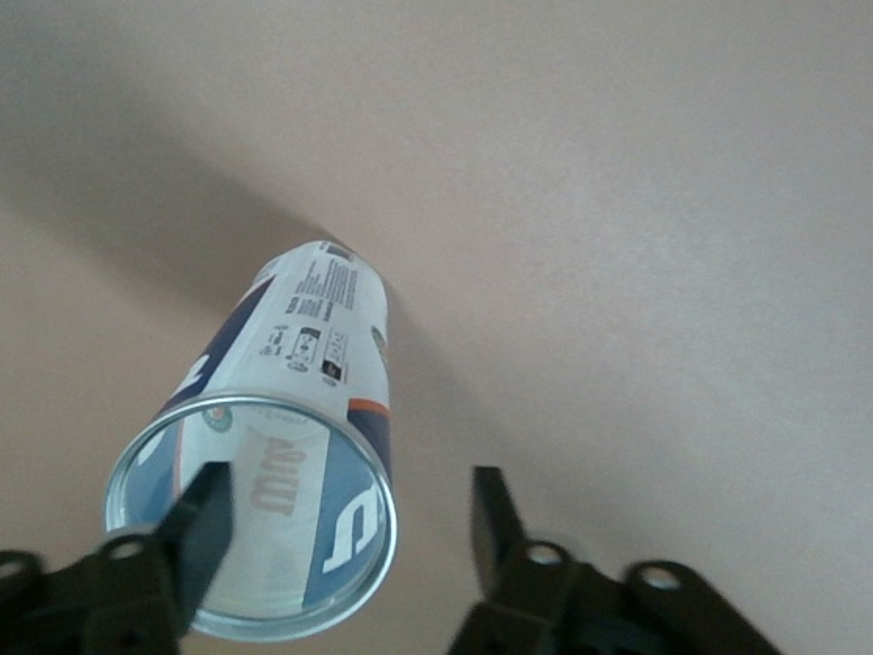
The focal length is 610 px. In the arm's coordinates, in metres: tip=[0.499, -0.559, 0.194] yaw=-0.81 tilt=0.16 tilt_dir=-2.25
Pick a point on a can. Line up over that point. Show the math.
Can: pixel (282, 400)
Going straight down, the gripper lands at: (364, 307)
Offset right in the image: about -0.016 m
Offset up in the image: about 0.032 m (as if seen from straight overhead; perspective puts the point's pixel below the landing spot)
Image right, in the arm's axes = (cos(yaw), sin(yaw)) = (cos(-0.81), sin(-0.81)) = (0.689, -0.724)
Image up, in the arm's axes = (-sin(yaw), cos(yaw)) = (0.724, 0.689)
Move = offset right * image right + offset up * image up = -0.016 * (0.689, -0.724) + 0.032 * (0.724, 0.689) = (0.012, 0.034) m
Goal = tip + move = (0.499, -0.559) + (0.012, 0.034) = (0.511, -0.525) m
Distance to move = sqrt(0.012^2 + 0.034^2) = 0.036 m
Lined up before the move (within 0.02 m)? 0.036 >= 0.02, so no
